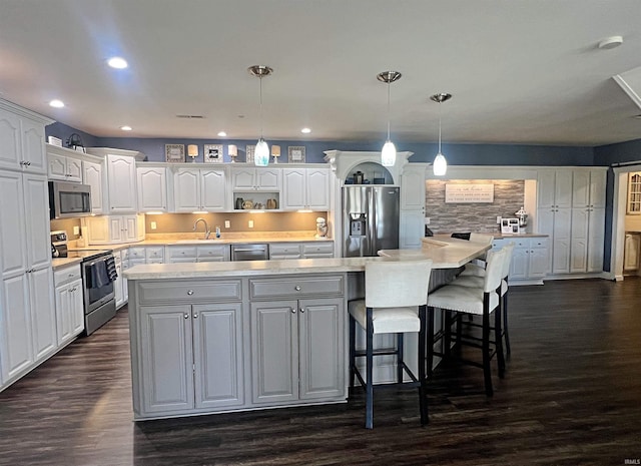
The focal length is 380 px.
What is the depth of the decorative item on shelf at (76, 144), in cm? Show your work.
Edges: (76, 133), (76, 151)
True span ~ 23.6 cm
Span in the image = 151 - 133 = 18 px
Distance = focal length * true span / span in the image = 380 * 23.6 / 18 = 498.2 cm
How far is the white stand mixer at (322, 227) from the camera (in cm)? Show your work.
Edges: (322, 217), (322, 237)
True span ~ 35.9 cm
Span in the image = 237 - 217 = 20 px
Distance = focal length * true span / span in the image = 380 * 35.9 / 20 = 682.1 cm
